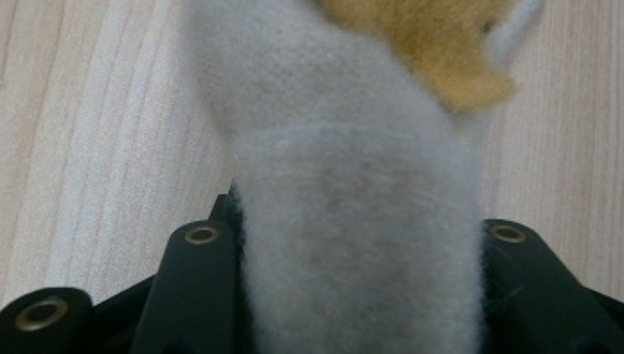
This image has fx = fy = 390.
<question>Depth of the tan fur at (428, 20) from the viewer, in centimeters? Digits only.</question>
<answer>9.1</answer>
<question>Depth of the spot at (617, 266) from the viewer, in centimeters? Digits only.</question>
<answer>11.0</answer>
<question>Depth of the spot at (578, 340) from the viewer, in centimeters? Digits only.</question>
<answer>5.4</answer>
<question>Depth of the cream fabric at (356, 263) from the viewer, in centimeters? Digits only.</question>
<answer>6.4</answer>
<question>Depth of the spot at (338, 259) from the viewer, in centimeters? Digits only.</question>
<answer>6.5</answer>
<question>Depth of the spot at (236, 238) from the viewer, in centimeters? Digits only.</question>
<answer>8.1</answer>
